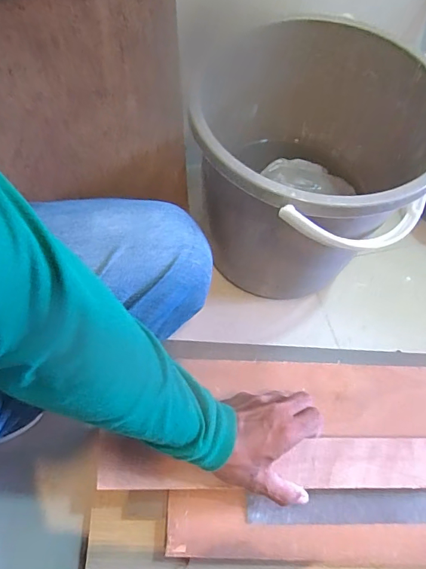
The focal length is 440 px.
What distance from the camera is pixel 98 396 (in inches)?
13.46

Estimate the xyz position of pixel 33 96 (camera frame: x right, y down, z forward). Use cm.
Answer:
(-16.6, -17.4, 39.5)

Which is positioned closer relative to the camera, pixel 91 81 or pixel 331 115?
pixel 91 81

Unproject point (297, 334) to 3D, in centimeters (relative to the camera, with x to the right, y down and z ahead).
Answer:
(12.5, 7.4, 67.4)

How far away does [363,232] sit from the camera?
0.518 m

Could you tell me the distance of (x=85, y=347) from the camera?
1.033 ft

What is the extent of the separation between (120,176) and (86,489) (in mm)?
402

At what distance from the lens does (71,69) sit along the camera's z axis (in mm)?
389

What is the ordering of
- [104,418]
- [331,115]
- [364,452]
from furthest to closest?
[331,115] → [364,452] → [104,418]

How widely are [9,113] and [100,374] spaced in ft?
0.850

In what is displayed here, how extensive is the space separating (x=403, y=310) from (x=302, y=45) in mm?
413

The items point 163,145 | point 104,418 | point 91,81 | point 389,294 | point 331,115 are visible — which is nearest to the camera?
point 104,418

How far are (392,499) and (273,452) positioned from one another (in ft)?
0.567

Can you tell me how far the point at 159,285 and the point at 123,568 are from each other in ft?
1.106

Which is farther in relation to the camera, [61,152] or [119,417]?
[61,152]

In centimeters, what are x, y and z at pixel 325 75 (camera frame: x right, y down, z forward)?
(15.4, -28.7, 60.4)

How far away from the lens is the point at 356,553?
0.489 m

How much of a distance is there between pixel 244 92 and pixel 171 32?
0.292m

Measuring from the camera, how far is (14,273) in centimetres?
26.3

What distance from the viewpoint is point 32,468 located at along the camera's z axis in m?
0.580

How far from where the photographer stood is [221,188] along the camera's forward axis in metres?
0.497

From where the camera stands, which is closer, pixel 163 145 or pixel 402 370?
pixel 163 145

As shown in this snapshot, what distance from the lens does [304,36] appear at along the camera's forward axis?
0.569 meters
